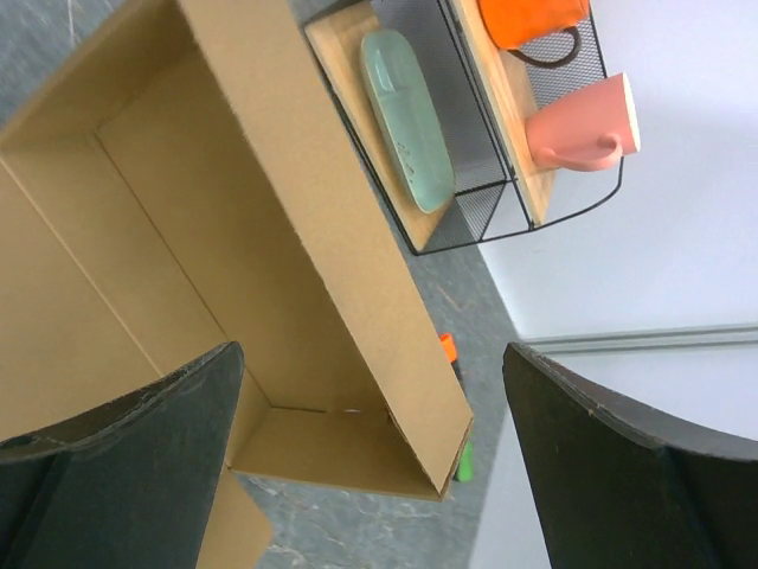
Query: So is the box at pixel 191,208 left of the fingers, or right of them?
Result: Left.
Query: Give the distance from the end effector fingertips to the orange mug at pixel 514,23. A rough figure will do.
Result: 0.42 meters.
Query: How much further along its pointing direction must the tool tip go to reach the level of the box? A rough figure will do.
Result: 0.15 meters.
